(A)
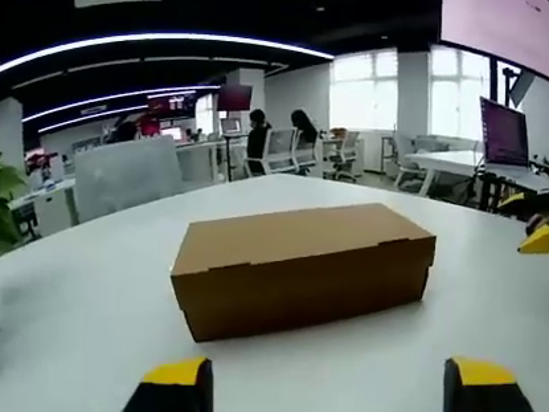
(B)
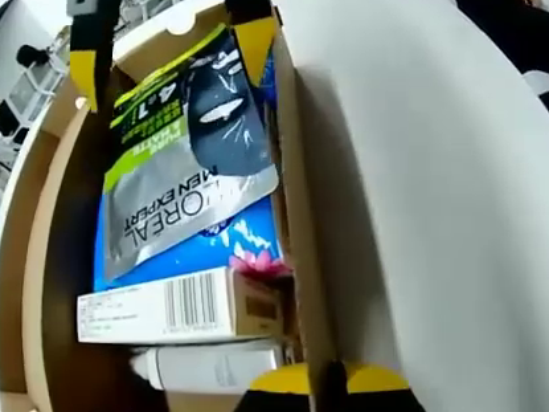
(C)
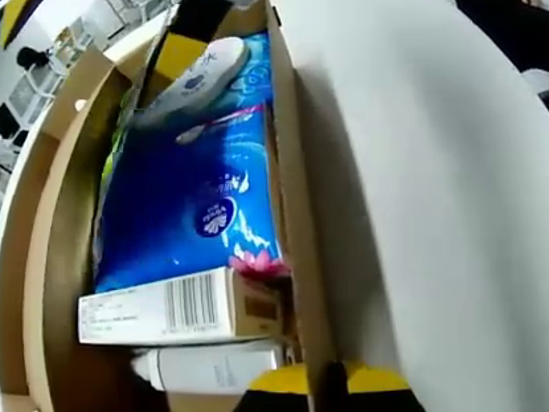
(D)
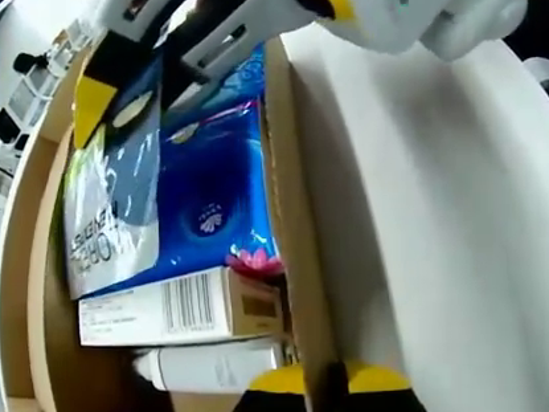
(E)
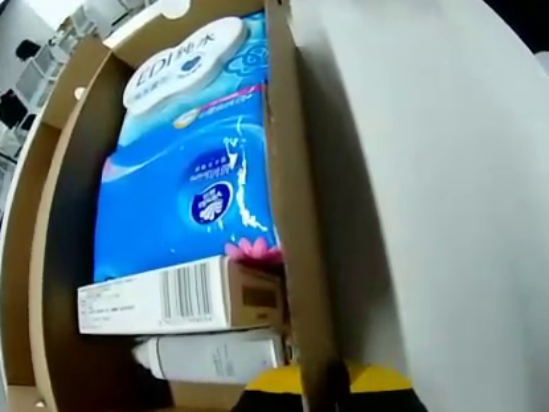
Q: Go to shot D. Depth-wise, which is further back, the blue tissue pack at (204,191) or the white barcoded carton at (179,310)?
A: the blue tissue pack
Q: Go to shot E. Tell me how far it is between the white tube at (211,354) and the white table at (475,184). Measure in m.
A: about 0.18 meters
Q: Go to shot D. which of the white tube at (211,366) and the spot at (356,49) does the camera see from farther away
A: the spot at (356,49)
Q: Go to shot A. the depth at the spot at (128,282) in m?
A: about 0.42 meters
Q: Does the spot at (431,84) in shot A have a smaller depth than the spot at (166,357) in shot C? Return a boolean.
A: false
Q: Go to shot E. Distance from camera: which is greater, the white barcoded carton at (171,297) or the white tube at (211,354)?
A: the white tube
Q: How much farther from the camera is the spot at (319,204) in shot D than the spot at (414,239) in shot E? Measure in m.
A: 0.03 meters
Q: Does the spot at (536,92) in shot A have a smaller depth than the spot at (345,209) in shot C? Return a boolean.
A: false
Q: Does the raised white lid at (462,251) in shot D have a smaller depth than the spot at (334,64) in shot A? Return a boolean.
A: true
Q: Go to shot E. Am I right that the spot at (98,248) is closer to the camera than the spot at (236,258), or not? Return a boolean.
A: false
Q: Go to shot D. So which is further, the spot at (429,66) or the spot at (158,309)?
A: the spot at (429,66)
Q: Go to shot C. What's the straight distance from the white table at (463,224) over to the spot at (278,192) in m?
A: about 0.12 meters
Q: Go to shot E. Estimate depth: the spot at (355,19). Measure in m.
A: about 0.23 meters
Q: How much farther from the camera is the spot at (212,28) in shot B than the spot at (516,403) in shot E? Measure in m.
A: 0.12 meters
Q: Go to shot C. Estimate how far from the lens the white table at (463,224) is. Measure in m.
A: about 0.14 meters
